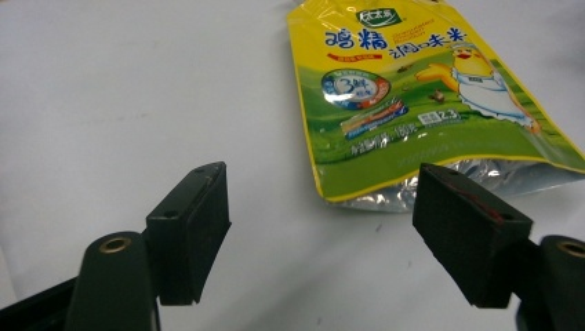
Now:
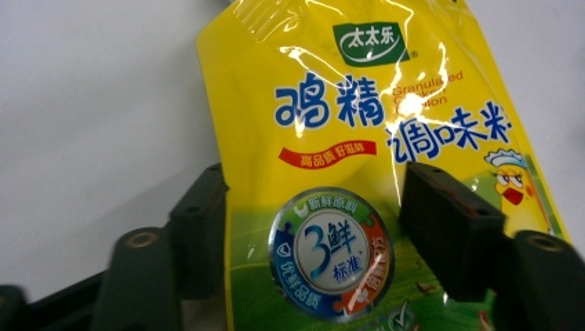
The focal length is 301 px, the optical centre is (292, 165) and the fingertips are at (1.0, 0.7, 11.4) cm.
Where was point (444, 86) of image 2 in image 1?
[423, 27]
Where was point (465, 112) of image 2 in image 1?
[436, 34]
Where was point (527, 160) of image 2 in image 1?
[479, 47]
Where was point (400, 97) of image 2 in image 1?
[397, 37]
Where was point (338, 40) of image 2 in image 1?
[359, 17]
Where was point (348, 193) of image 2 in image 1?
[364, 71]
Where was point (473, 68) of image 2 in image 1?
[440, 17]
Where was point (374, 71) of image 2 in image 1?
[381, 29]
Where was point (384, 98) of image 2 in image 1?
[387, 39]
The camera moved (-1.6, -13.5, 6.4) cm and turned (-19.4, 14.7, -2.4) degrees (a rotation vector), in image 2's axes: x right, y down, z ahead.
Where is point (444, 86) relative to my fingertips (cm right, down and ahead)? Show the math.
Match in image 1: (423, 27)
Lens distortion: small
Corrected for the turn = (423, 27) rotated by (19.4, -14.7, 2.4) degrees = (367, -99)
Parallax in y = -99 - 86 = -185 px
Pixels from centre = -99 - 165 = -264 px
Depth = (focal length × move down - pixels from centre × move ahead) / parallax = (301 × (-13.5) - (-264) × 6.4) / (-185) = (-4063.5 - (-1689.6)) / (-185) = -2373.9 / (-185) = 12.8 cm
Right of the camera = (x - centre x) × depth / focal length = (444 - 292) × 12.8 / 301 = 6.5 cm
Down from the camera = (y - centre y) × depth / focal length = (86 - 165) × 12.8 / 301 = -3.4 cm
Offset = (right, down, depth) - fingertips = (6.5, -3.4, 12.8) - (1.0, 0.7, 11.4) = (5.5, -4.1, 1.4) cm
Would the fingertips close on that exact spot? no
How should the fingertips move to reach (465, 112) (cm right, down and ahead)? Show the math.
Match in image 1: (436, 34)
Lens distortion: small
Corrected for the turn = (436, 34) rotated by (19.4, -14.7, 2.4) degrees = (379, -86)
Parallax in y = -86 - 112 = -198 px
Pixels from centre = -86 - 165 = -251 px
Depth = (focal length × move down - pixels from centre × move ahead) / parallax = (301 × (-13.5) - (-251) × 6.4) / (-198) = (-4063.5 - (-1606.4)) / (-198) = -2457.1 / (-198) = 12.4 cm
Right of the camera = (x - centre x) × depth / focal length = (465 - 292) × 12.4 / 301 = 7.1 cm
Down from the camera = (y - centre y) × depth / focal length = (112 - 165) × 12.4 / 301 = -2.2 cm
Offset = (right, down, depth) - fingertips = (7.1, -2.2, 12.4) - (1.0, 0.7, 11.4) = (6.1, -2.9, 1.0) cm
Would the fingertips close on that exact spot? no
